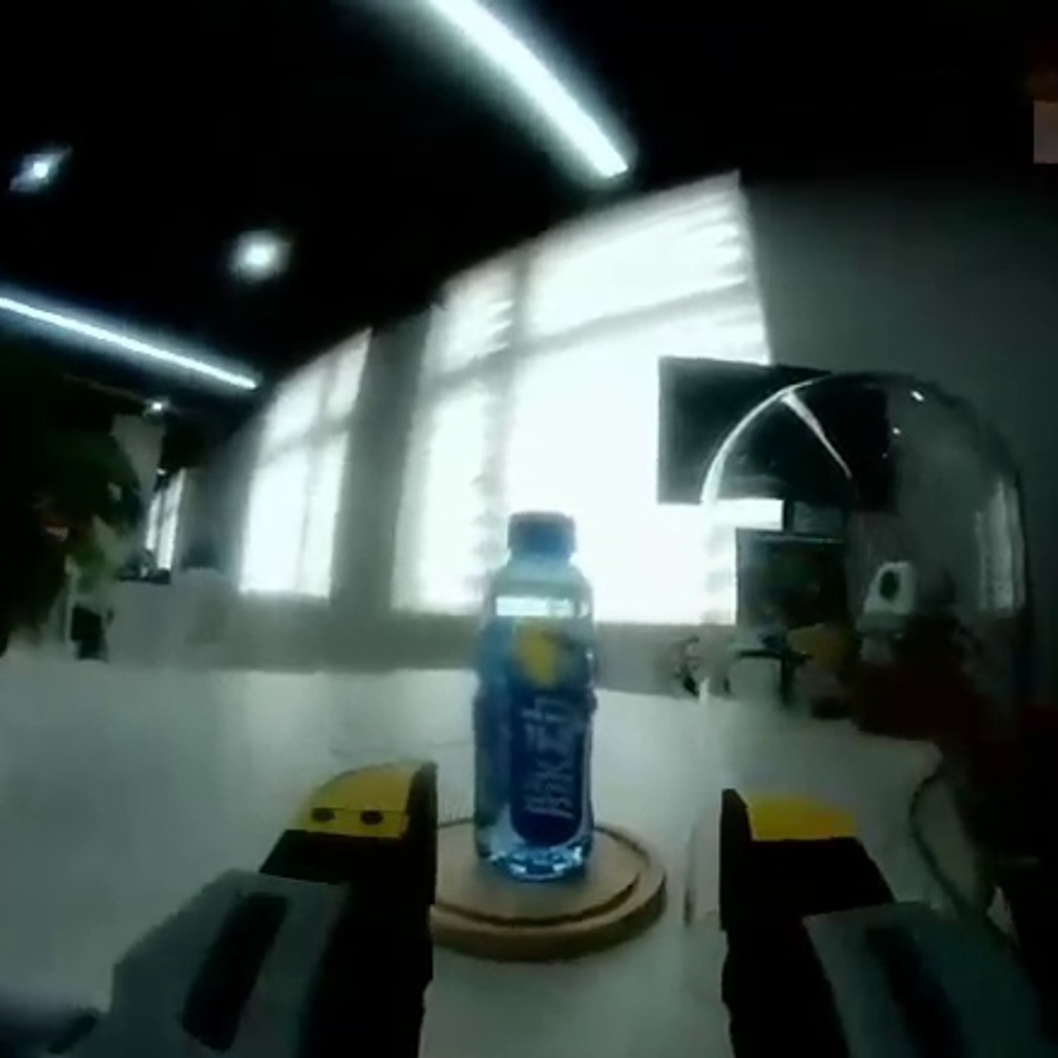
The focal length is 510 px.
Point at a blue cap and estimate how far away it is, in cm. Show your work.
Pixel: (544, 535)
Opposite edges: (508, 535), (573, 535)
Size in pixels = 573 − 508 = 65 px
Physical size ≈ 3.7 cm
Distance = focal length × physical size / size in pixels = 510 × 3.7 / 65 = 29.0 cm
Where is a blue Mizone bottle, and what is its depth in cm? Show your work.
Pixel: (532, 708)
Opposite edges: (477, 695), (592, 696)
Size in pixels = √((592 − 477)² + (696 − 695)²) = 115 px
Physical size ≈ 6.2 cm
Distance = focal length × physical size / size in pixels = 510 × 6.2 / 115 = 27.5 cm
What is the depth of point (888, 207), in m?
1.316
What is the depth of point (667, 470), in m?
1.223
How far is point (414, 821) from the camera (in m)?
0.085
